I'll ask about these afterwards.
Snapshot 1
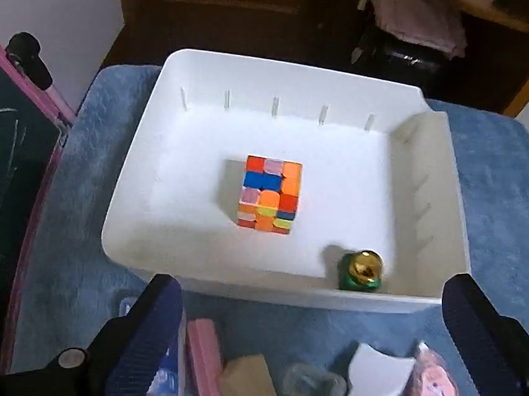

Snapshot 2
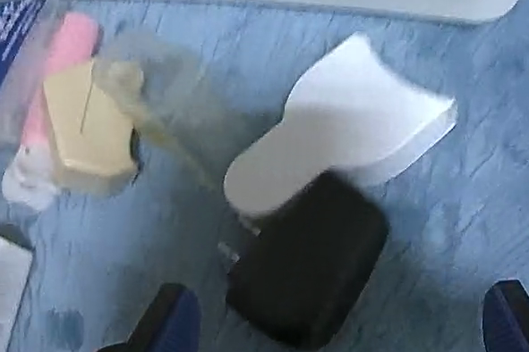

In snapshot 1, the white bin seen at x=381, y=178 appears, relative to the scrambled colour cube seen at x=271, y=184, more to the right.
